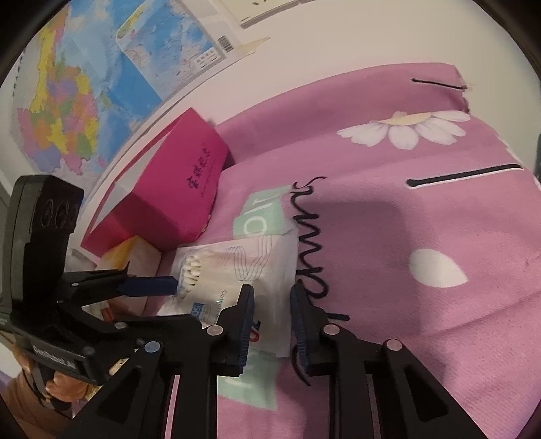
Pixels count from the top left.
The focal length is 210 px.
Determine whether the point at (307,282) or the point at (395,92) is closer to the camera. The point at (307,282).
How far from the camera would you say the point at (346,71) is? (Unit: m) 0.202 m.
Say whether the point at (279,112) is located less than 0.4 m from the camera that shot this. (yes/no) Yes.
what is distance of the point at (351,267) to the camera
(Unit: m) 0.119 m.
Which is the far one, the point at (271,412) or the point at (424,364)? The point at (271,412).
